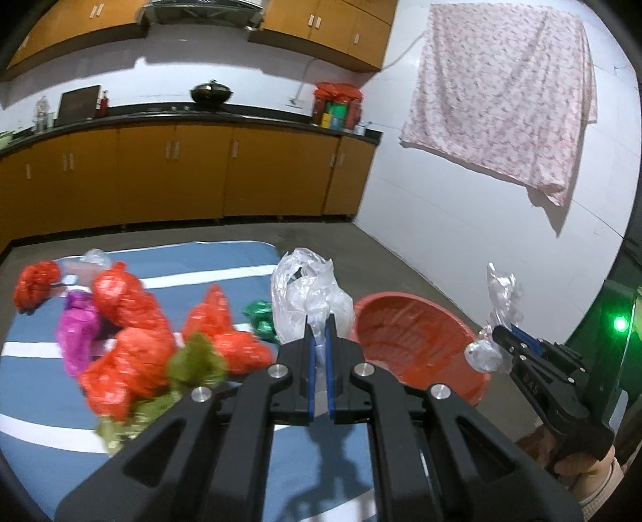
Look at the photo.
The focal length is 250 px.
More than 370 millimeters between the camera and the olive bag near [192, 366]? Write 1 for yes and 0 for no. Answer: 0
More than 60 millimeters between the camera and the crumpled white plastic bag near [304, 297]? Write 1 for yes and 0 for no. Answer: 1
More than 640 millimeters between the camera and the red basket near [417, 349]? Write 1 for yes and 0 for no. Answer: 0
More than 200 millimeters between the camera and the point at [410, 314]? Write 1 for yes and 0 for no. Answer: 1
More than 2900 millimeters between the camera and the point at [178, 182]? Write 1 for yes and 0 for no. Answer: 0
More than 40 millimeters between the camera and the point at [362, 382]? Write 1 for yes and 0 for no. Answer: 1
